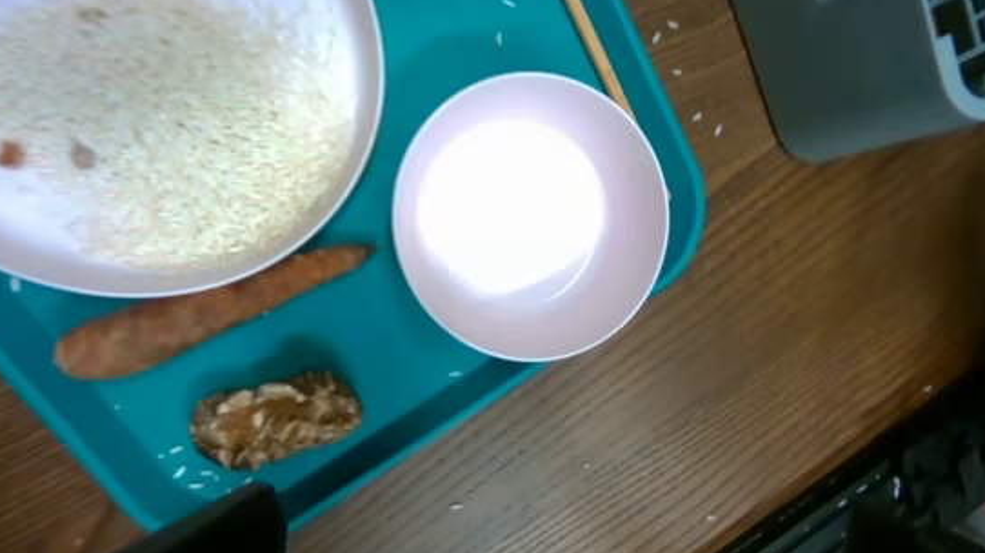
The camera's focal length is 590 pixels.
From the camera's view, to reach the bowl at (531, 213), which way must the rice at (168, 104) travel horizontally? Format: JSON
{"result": "right"}
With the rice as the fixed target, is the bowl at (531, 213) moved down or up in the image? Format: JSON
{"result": "up"}
